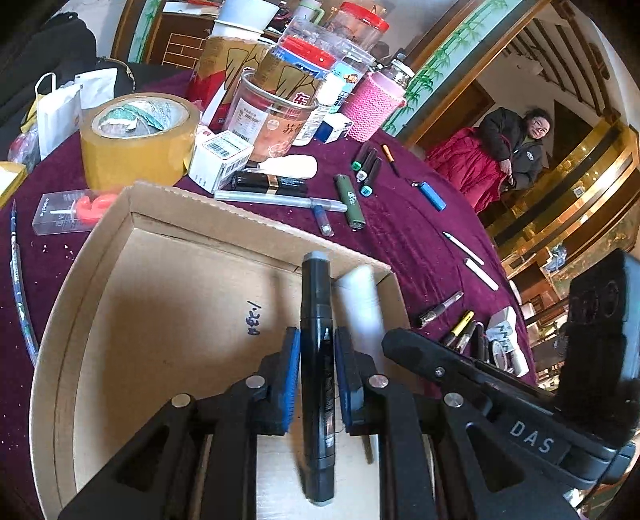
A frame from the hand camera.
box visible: yes
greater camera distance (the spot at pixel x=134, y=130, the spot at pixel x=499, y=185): the spot at pixel x=499, y=185
